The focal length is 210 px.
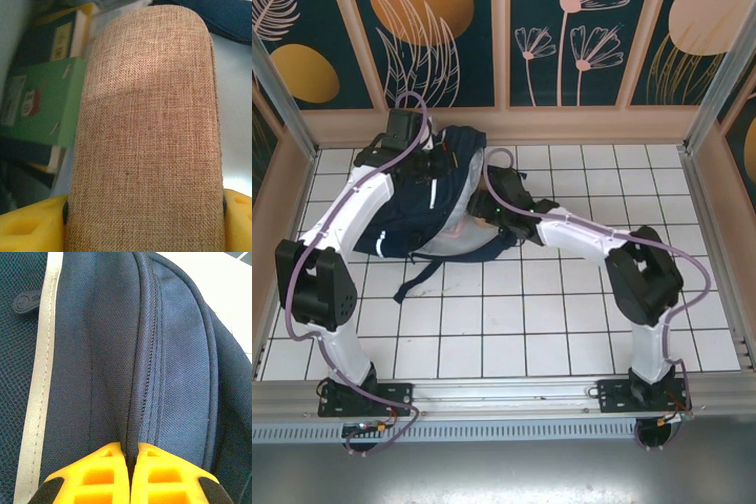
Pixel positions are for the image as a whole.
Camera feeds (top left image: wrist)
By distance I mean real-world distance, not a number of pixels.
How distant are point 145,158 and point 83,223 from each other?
0.101 feet

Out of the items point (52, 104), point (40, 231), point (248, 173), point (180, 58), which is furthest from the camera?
point (52, 104)

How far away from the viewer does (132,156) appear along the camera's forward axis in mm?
74

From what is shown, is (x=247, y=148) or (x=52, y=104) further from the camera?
(x=52, y=104)

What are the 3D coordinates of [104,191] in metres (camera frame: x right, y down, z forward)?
(-0.007, 0.023, 0.073)

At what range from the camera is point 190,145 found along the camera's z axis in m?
0.072

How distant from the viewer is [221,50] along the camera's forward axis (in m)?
0.193

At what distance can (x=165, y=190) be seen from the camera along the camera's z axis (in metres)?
0.068

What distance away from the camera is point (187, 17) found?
0.307 feet

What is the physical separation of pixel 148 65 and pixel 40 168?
0.190m

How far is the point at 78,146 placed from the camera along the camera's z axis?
0.085 metres

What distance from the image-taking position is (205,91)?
80 mm

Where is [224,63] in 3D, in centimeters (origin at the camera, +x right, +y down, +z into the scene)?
(9.3, -5.9, 19.0)

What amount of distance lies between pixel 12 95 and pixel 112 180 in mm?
259

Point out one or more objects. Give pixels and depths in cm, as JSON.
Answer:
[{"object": "green book", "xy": [41, 102], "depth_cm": 23.5}, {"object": "navy book", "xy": [55, 45], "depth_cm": 25.8}, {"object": "brown woven pencil case", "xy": [149, 115], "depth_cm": 7.8}]

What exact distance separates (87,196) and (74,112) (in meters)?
0.148

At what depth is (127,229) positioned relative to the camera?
0.067 metres
